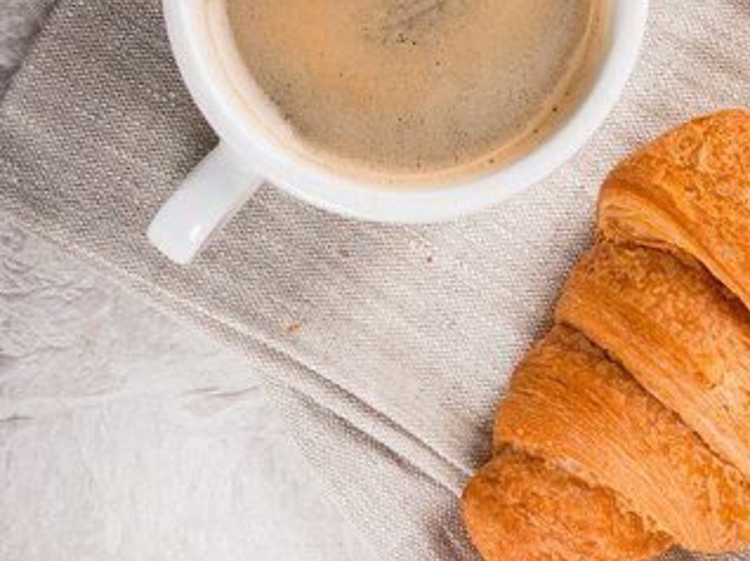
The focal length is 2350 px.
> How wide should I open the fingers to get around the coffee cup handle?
About 1.1 centimetres
